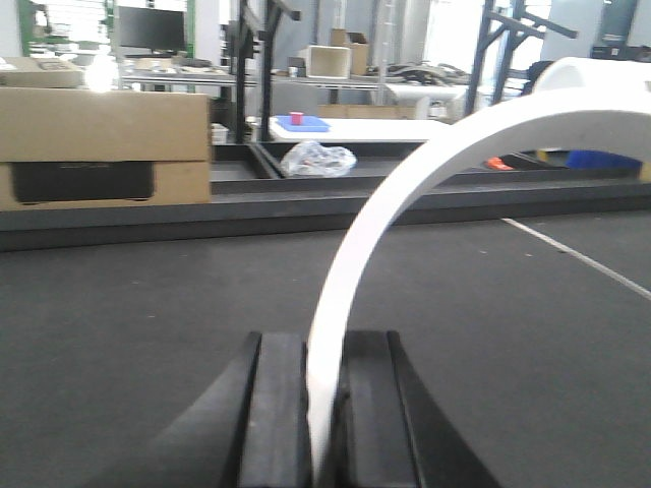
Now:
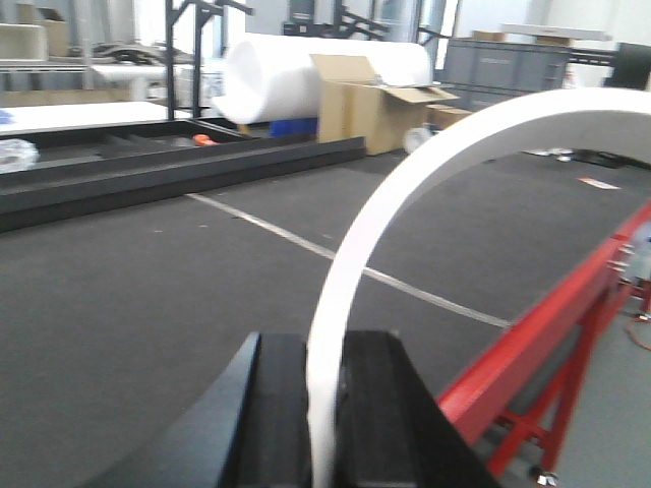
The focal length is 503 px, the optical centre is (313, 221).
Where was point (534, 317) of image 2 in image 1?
out of view
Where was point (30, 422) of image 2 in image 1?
[199, 349]
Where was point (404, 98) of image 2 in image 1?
hidden
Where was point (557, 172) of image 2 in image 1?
out of view
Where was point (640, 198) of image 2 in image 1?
out of view
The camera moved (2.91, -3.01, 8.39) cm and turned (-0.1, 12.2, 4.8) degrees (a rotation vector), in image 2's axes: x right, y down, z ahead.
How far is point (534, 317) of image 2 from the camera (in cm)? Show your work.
In image 1: out of view, so can't triangulate
Depth ≈ 83.7 cm
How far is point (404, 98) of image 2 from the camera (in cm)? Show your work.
In image 1: hidden, so can't triangulate
Depth ≈ 180.7 cm
